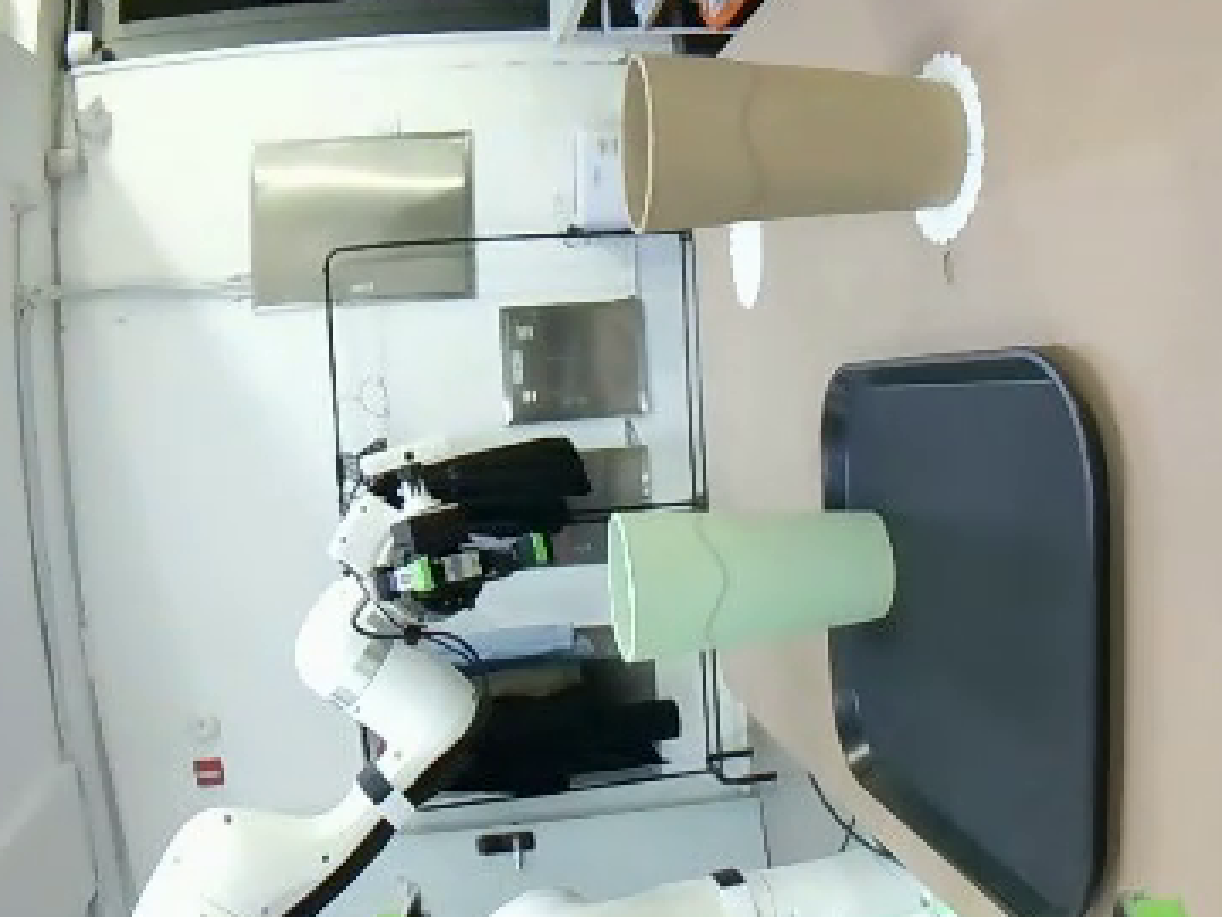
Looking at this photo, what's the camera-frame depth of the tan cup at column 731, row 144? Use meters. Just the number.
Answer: 0.533
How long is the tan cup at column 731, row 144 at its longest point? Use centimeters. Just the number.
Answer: 16.5
